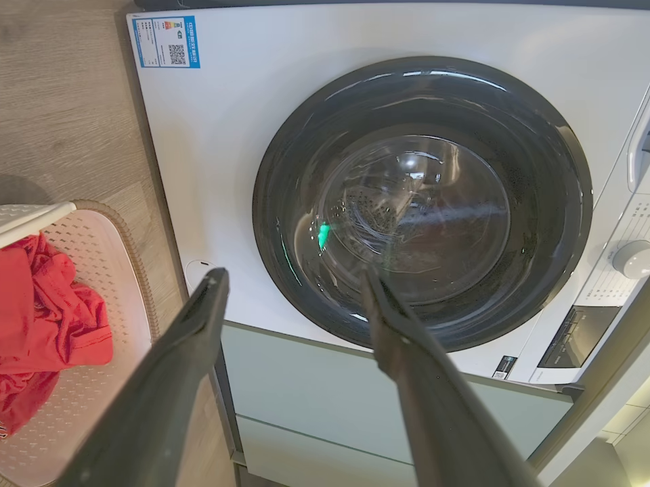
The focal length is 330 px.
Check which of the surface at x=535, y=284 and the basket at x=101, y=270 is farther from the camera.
The farther one is the surface at x=535, y=284.
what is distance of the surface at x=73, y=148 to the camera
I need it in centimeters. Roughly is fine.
It's 45 centimeters away.
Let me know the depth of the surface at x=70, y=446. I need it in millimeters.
Maybe 368 millimeters.
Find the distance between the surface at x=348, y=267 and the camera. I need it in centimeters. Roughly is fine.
Roughly 60 centimeters from the viewpoint.
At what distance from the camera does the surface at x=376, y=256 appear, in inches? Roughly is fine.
About 23 inches from the camera.
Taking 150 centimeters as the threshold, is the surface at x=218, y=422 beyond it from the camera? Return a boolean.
False
